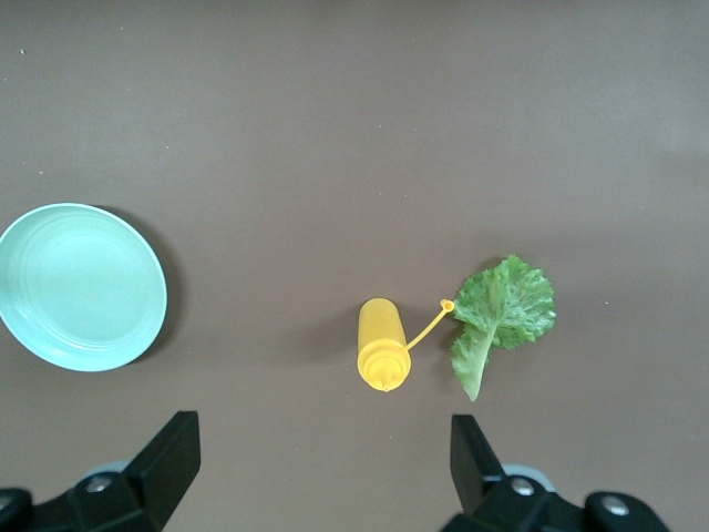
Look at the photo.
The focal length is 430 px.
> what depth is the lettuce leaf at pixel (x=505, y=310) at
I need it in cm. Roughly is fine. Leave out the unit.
50
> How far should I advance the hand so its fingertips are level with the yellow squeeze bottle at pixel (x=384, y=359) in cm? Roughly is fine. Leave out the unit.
20
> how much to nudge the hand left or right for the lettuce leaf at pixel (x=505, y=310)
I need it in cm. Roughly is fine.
19 to the right
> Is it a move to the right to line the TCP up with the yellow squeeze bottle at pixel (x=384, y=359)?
Yes.
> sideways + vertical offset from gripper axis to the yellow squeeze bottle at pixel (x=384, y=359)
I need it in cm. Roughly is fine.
4 to the right, then 4 down
